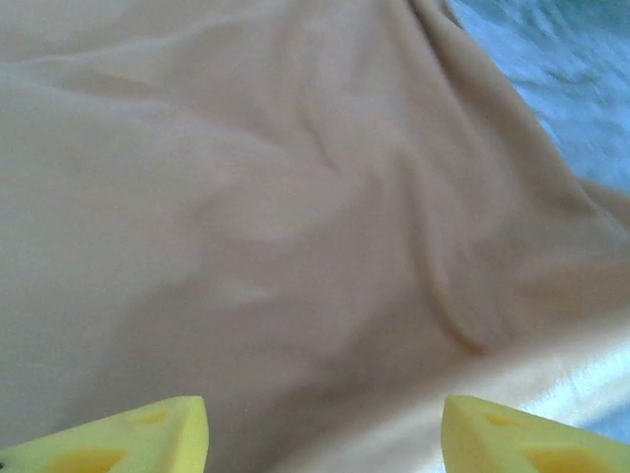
Need depth of the t-shirt at (x=266, y=206) from the camera. [meters] No need to be exact. Tell me briefly. Approximately 0.19 meters.
Distance, the surface at (x=504, y=130) to the t-shirt at (x=266, y=206) in meters? No need to be exact. Tell me briefly. Roughly 0.14 meters in a straight line.
Work out how much farther the surface at (x=525, y=144) lies from the camera than the surface at (x=188, y=365) does. [meters] No need to be exact. Tell me briefly. Close to 0.08 meters.
Tell me if the surface at (x=308, y=105) is nearer to the camera than 0.14 meters. No
